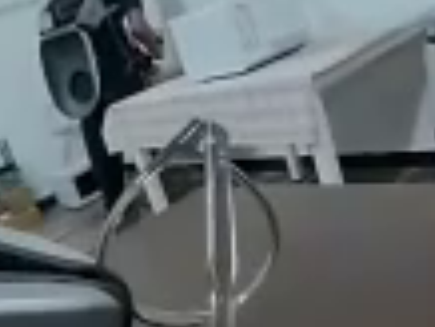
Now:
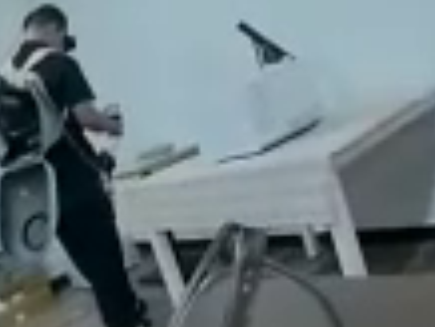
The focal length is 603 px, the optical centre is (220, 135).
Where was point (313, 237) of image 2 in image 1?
[296, 159]
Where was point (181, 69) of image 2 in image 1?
out of view
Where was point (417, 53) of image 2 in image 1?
out of view
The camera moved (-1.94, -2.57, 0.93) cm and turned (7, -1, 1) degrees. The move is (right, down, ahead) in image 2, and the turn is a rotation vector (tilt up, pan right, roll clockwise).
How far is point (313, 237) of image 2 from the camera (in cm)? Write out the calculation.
In image 1: (296, 159)
Lens distortion: small
Corrected for the turn = (296, 159) rotated by (-7, 1, -1) degrees = (309, 232)
Disparity in y = 232 - 237 = -5 px, too small to triangulate
Depth by eye: about 309.7 cm
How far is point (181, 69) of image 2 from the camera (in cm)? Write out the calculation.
In image 1: out of view, so can't triangulate
Depth by eye: about 346.4 cm
